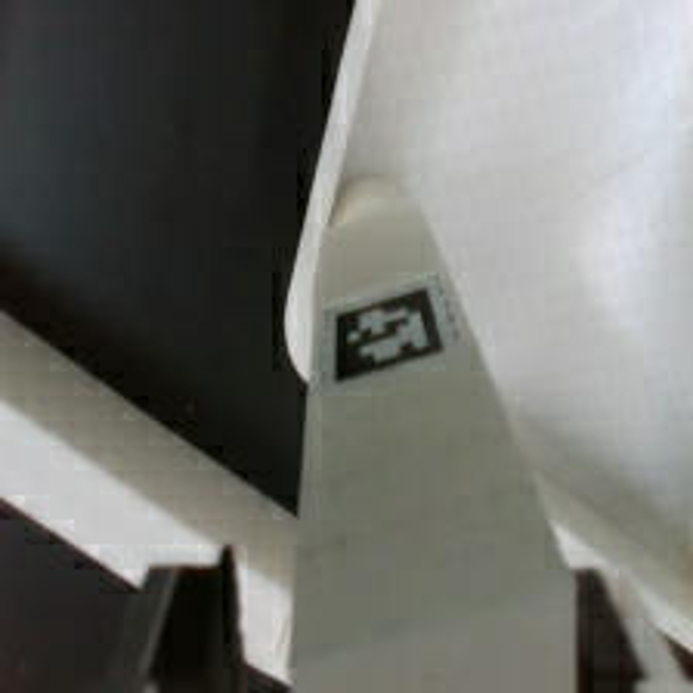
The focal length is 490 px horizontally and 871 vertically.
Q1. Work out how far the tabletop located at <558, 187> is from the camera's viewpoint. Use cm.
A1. 17.8 cm.

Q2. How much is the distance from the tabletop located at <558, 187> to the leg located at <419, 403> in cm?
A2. 12.4 cm.

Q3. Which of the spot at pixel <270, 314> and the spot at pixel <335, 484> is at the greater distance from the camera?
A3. The spot at pixel <270, 314>.

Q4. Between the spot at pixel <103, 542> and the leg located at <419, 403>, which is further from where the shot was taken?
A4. The spot at pixel <103, 542>.

